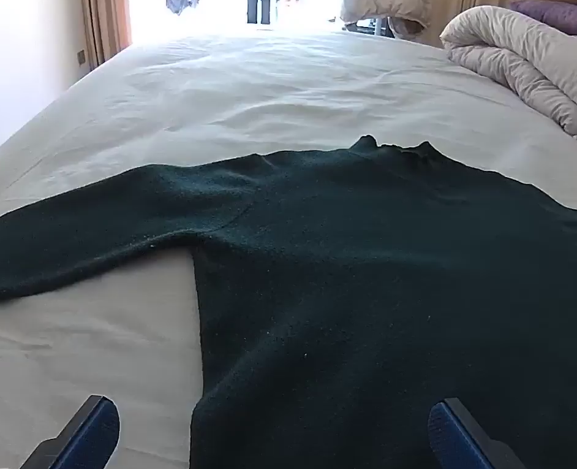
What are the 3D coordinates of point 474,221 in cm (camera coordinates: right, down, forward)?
(21.7, -2.1, 40.7)

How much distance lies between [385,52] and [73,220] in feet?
3.861

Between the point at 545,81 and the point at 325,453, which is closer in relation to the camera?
the point at 325,453

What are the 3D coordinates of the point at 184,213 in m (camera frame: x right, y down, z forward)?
(-0.107, -0.023, 0.380)

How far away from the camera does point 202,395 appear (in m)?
0.239

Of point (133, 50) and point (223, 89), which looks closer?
point (223, 89)

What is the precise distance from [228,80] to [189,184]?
1.507 feet

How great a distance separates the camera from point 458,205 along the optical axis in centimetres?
43.3

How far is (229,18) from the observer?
3.109 metres

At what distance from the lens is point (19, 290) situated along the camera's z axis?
0.291 meters

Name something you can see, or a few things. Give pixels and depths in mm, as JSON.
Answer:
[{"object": "dark green sweater", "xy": [377, 295], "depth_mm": 302}, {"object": "white bed", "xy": [223, 81], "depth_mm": 765}]

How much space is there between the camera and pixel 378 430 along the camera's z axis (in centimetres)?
22.1

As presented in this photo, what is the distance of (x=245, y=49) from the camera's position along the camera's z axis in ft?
3.434

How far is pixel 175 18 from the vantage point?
10.597ft

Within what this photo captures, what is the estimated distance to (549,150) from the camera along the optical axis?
689 millimetres

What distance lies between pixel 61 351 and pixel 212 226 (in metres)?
0.180

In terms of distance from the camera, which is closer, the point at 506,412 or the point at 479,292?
the point at 506,412

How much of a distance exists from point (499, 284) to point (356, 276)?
0.155 meters
